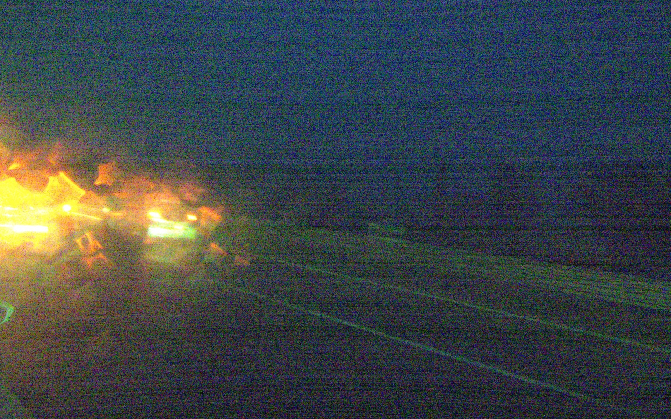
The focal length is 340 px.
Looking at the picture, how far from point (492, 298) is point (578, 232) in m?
4.80

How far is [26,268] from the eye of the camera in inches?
231

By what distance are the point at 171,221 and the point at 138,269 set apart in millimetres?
3114

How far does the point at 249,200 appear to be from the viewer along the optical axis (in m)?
22.3

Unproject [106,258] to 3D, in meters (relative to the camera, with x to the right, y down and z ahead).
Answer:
(-4.97, 0.83, 7.45)

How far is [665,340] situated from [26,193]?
12311 millimetres

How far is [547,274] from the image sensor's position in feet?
32.7

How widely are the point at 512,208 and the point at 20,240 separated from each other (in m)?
15.1

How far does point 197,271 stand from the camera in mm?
7659

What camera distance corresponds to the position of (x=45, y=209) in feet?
20.0

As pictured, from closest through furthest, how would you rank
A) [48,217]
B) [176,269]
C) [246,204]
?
[48,217], [176,269], [246,204]

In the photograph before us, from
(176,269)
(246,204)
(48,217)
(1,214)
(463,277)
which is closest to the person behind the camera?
(1,214)

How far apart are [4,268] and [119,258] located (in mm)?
2231

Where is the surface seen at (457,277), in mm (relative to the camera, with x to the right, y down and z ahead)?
(3949, 1847, 11278)

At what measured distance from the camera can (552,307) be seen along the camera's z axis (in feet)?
31.2

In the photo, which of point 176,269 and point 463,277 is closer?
point 176,269

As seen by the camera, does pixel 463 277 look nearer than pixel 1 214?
No

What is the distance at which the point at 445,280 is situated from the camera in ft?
37.1

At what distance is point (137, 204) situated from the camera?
11.0 m

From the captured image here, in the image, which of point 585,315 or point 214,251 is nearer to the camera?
point 585,315

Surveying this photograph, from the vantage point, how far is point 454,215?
15.2 m

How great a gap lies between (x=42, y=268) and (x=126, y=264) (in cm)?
143

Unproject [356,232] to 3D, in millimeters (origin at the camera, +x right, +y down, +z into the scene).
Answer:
(764, 479, 13233)
